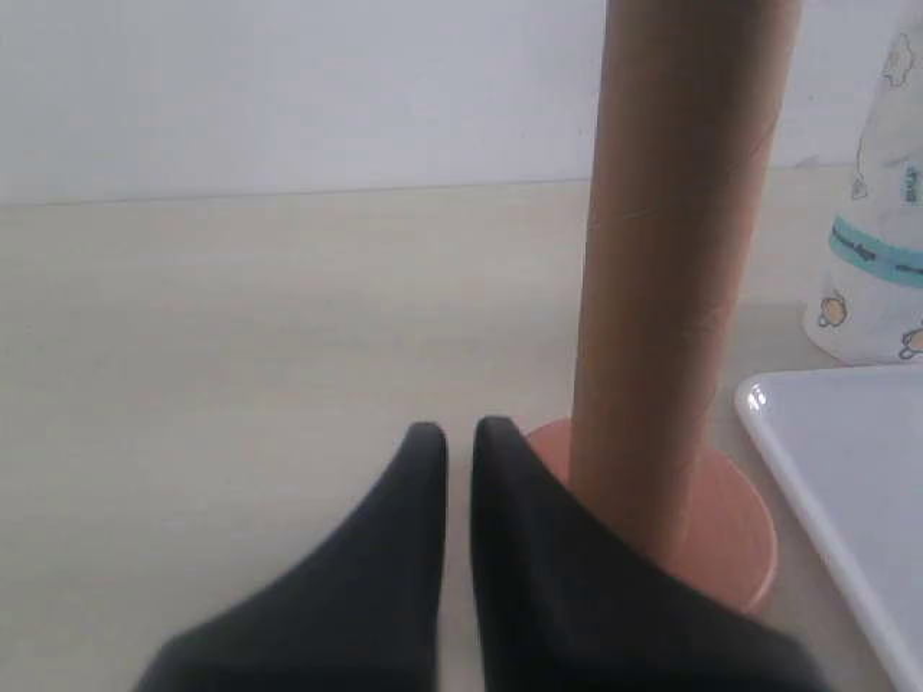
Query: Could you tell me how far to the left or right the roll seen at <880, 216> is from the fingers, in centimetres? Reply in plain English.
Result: The horizontal offset in the image from the tool tip to the roll seen at <880, 216> is 22.8 cm right.
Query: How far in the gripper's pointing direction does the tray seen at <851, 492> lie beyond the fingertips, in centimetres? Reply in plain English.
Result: Looking down the gripper's axis, the fingertips are behind the tray seen at <851, 492> by 19.5 cm.
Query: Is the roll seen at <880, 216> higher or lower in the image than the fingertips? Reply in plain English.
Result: In the image, the roll seen at <880, 216> appears higher than the fingertips.
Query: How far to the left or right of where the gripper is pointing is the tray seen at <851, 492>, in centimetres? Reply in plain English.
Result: Lining my fingers up with the tray seen at <851, 492> takes a sideways move of 18.9 cm right.
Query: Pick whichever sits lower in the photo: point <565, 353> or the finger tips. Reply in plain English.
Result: In the photo, the finger tips appear lower than point <565, 353>.
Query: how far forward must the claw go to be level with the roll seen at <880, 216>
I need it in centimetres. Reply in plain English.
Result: The roll seen at <880, 216> lies ahead of the gripper tips, along the gripper axis, by 28.3 cm.
